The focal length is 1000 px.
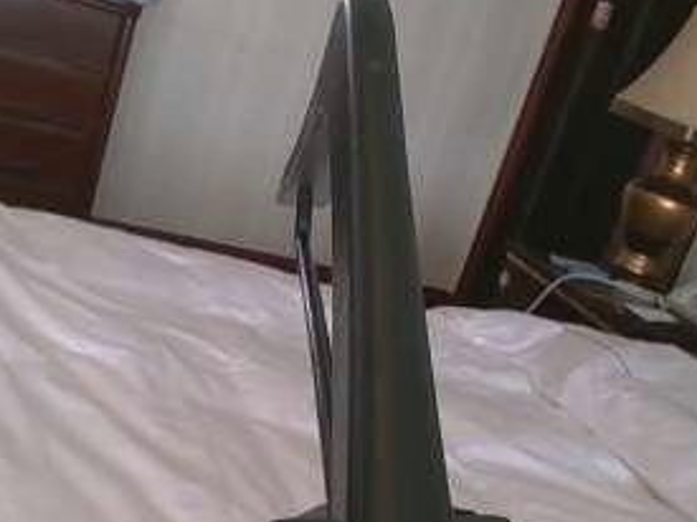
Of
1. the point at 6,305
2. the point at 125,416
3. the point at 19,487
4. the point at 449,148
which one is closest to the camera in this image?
the point at 19,487

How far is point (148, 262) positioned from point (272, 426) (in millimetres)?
493

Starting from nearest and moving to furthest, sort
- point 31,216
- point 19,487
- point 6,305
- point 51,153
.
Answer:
point 19,487, point 6,305, point 31,216, point 51,153

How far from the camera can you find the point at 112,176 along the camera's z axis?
3546 millimetres

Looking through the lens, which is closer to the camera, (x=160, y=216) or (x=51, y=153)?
(x=51, y=153)

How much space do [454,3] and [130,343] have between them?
9.270ft

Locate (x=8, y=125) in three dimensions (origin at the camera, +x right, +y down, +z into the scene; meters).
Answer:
(-0.987, -0.392, 2.903)

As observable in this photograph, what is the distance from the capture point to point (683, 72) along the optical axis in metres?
2.571

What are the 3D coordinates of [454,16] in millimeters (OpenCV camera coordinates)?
(394, -902, 3754)

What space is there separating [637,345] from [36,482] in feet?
4.252

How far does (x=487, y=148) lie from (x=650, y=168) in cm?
123.9

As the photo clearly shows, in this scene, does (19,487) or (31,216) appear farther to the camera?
(31,216)

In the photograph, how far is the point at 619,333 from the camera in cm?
229.3

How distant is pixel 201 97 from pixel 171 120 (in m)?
0.134

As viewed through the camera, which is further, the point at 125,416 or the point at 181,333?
the point at 181,333

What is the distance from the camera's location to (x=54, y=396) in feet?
3.322

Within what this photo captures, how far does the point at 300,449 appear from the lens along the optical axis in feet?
3.552

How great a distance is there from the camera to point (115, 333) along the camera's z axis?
121.0cm

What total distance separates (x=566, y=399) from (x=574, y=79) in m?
2.523

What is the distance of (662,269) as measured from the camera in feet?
9.075

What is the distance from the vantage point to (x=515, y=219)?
3.970m

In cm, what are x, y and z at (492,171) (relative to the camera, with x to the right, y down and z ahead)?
(57.5, -35.4, 401.5)

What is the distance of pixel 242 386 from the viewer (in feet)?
3.954
